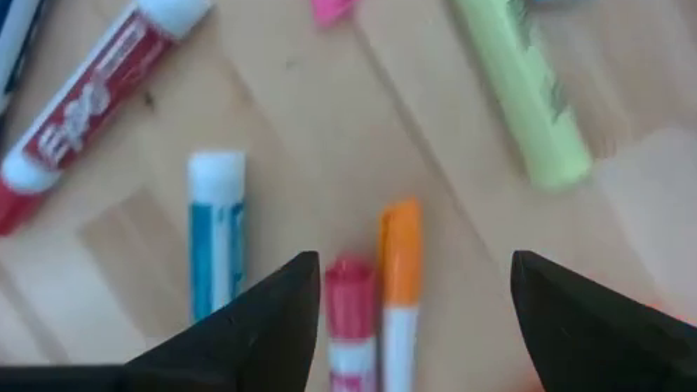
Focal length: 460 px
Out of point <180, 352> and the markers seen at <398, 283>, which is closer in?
Point <180, 352>

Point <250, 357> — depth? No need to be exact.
Approx. 64 mm

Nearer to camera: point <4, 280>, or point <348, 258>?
Point <348, 258>

